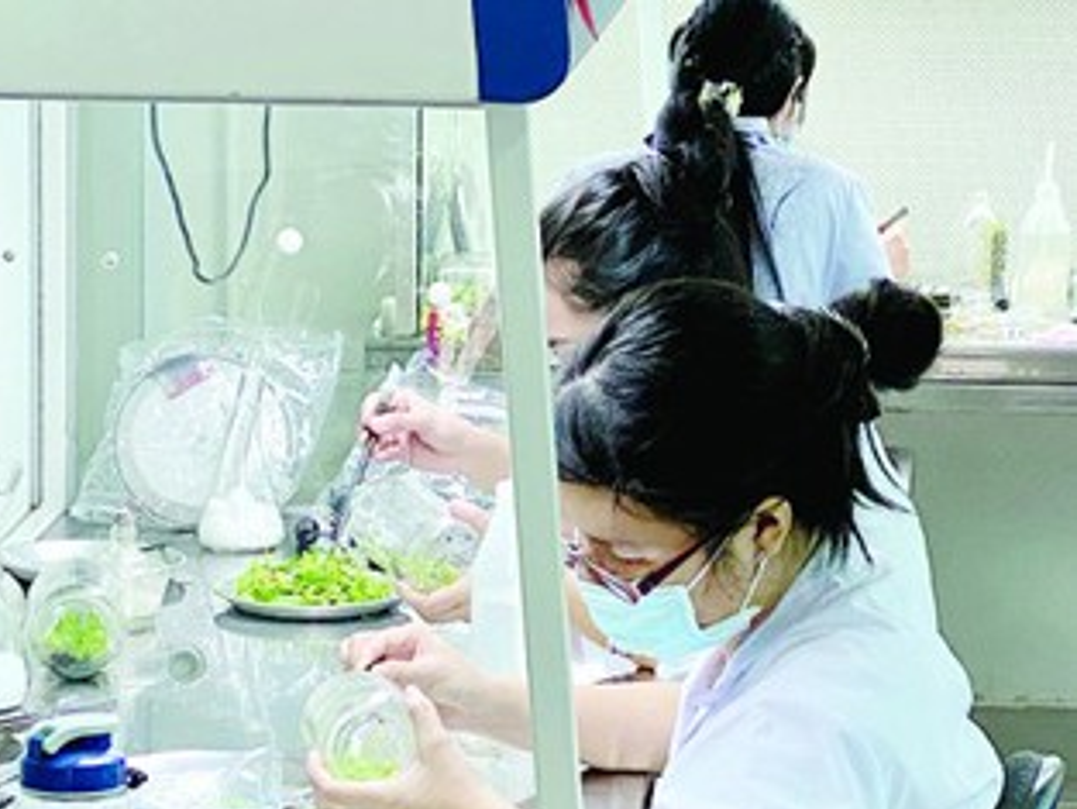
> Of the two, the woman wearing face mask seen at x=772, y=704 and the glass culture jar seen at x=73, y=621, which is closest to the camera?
the woman wearing face mask
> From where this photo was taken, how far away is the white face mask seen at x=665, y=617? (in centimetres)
334.7 cm
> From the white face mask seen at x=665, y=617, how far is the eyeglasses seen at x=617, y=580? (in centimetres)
5.4 cm
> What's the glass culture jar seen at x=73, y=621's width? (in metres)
0.094 m
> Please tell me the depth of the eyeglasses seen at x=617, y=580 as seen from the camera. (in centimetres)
335.0 cm
